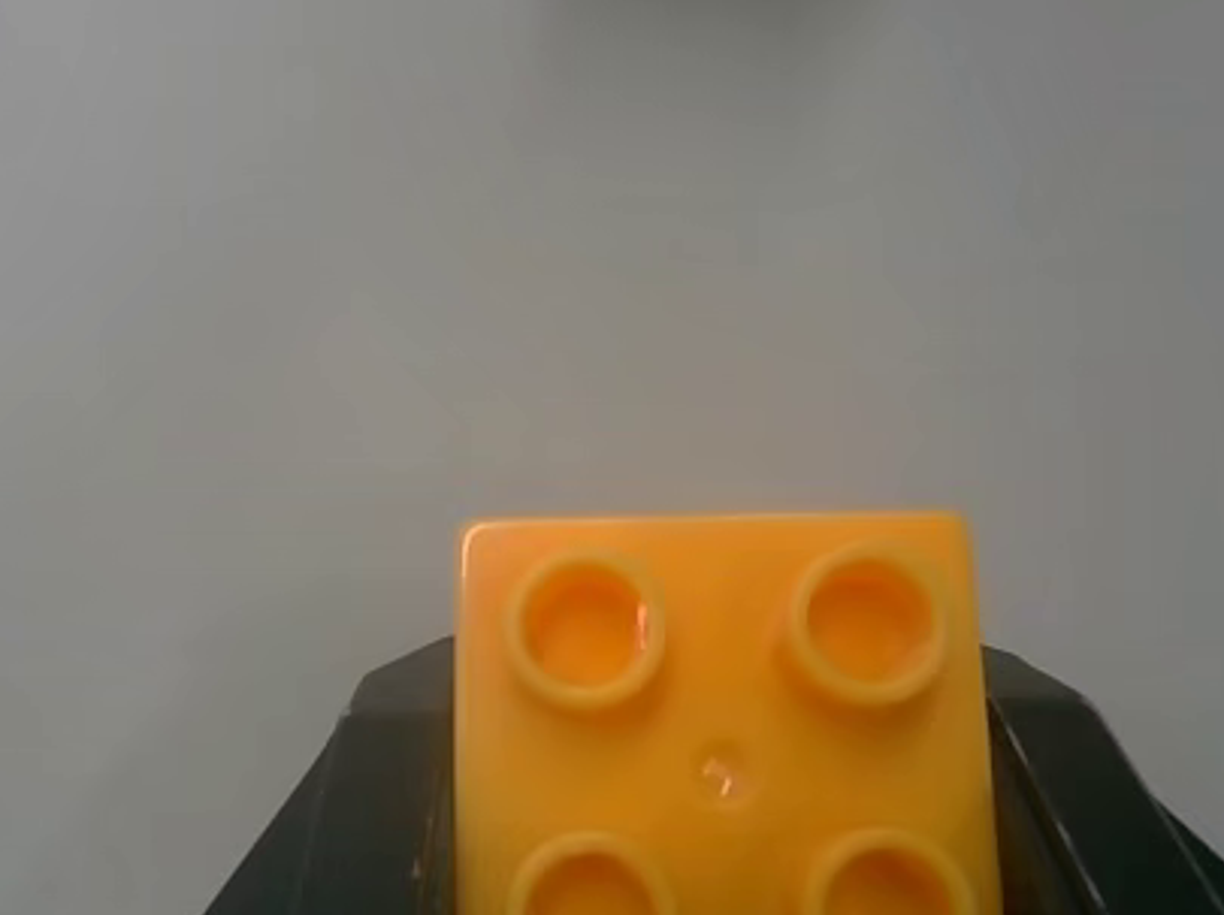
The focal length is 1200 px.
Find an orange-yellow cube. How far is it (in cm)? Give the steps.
Location: (729, 789)
Opposite edges: (456, 791), (988, 782)
Apparent span = sqrt((988 - 456)^2 + (791 - 782)^2) = 532 px
Real span ≈ 3.3 cm
Distance from the camera = focal length * real span / apparent span = 1200 * 3.3 / 532 = 7.4 cm
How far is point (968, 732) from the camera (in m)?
0.074
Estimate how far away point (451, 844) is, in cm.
7.4
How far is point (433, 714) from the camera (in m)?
0.078
